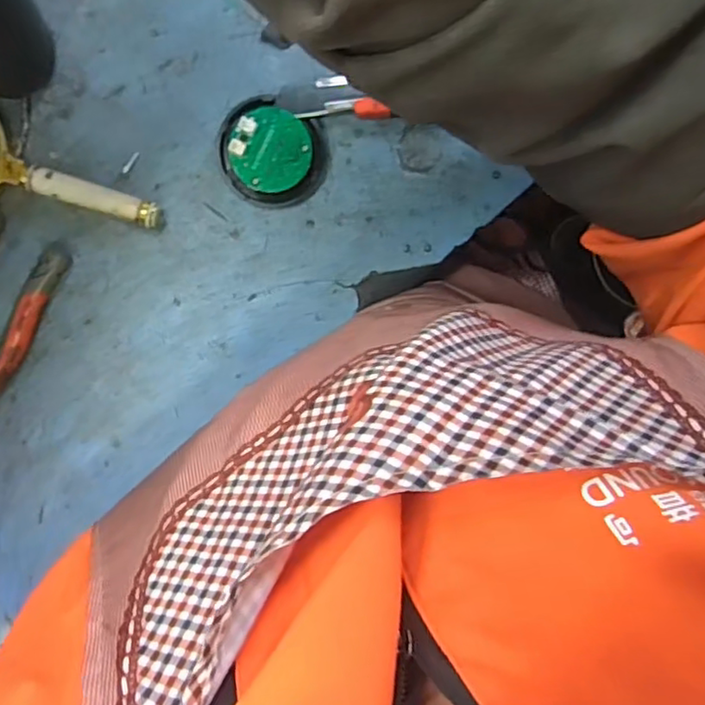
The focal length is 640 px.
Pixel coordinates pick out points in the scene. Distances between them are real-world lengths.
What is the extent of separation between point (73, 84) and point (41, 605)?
269 millimetres

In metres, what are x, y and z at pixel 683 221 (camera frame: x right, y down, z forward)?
(0.133, -0.053, 0.273)

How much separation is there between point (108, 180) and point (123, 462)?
16.1 cm

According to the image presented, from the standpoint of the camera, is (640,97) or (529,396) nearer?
(529,396)

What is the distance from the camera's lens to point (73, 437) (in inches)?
14.30

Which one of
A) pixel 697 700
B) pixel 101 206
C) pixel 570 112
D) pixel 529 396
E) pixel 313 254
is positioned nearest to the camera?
pixel 697 700

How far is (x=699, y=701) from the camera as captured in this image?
0.148m

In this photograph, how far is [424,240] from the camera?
0.381 metres

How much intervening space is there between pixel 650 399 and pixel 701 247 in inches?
4.12

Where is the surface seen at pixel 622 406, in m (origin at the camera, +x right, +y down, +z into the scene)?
(0.086, 0.017, 0.213)

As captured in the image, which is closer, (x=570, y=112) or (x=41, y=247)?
(x=570, y=112)

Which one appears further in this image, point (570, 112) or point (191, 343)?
point (191, 343)

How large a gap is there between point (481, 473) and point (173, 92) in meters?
0.290

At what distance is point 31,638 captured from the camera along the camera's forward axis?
24.0cm

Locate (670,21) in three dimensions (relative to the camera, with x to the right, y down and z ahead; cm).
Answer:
(8.7, -9.1, 18.7)

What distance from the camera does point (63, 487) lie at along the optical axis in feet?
1.196

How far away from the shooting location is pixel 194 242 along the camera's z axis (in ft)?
1.192

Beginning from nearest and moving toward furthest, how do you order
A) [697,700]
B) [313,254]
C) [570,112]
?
[697,700], [570,112], [313,254]

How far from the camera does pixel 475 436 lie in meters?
0.180

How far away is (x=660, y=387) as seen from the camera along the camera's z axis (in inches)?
8.82

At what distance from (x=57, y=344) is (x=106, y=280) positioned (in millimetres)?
46

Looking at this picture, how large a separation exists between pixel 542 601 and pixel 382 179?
26.5cm

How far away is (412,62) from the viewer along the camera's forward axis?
0.184m
